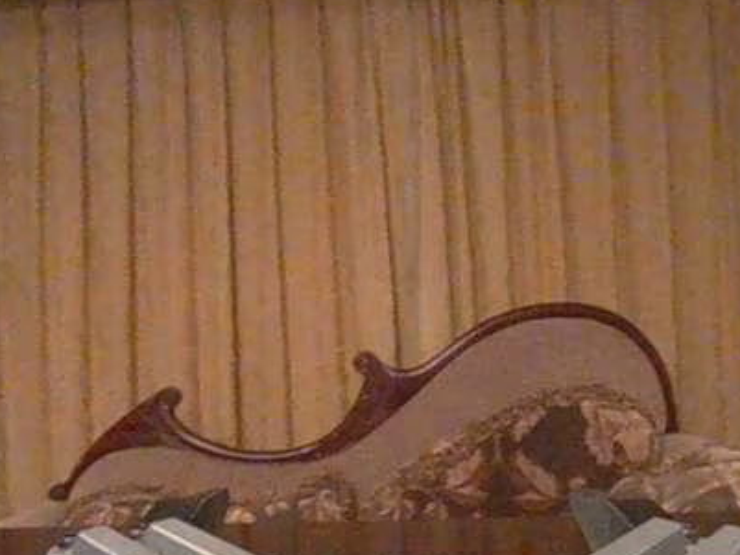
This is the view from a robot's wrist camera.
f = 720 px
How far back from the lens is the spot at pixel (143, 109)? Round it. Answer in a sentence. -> It's 9ft away.
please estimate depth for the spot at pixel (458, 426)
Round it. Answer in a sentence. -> It's about 6ft away.
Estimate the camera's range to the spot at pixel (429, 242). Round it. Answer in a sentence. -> I'd say 8ft.
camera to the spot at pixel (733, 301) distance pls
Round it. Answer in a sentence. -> It's roughly 8ft from the lens.
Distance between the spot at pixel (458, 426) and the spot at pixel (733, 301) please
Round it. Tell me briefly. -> About 4ft.
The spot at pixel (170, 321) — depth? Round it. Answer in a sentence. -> Its depth is about 8ft.
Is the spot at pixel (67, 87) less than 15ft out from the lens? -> yes
